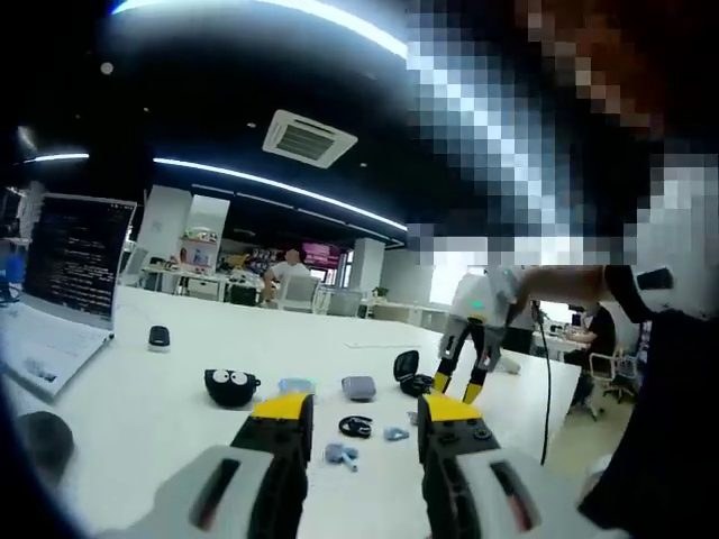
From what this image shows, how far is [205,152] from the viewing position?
2464mm

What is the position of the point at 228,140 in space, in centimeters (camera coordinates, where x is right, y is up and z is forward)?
(-176.6, 187.7, 228.7)

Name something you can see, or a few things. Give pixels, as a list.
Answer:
- white table (146, 393)
- open laptop (70, 293)
- computer mouse (158, 337)

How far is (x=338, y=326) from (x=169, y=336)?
2.357 feet

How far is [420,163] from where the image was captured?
2656 millimetres

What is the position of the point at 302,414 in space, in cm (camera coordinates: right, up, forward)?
(-2.6, -5.5, 8.7)

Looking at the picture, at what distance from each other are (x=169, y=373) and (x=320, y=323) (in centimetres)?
74.9

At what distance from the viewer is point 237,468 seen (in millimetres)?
47

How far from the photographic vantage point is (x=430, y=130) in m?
1.996

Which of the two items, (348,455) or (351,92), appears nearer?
(348,455)

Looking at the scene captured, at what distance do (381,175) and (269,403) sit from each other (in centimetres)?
346.0

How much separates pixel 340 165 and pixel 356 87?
147.8 cm

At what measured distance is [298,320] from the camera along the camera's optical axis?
962 millimetres

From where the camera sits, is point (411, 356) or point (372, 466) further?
point (411, 356)

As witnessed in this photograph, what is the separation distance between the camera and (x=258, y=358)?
1.398 feet

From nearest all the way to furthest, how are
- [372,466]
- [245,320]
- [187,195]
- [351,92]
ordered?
[372,466] < [245,320] < [351,92] < [187,195]

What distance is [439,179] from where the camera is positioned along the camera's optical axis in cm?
295.0

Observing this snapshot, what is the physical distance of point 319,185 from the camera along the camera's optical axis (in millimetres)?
3664
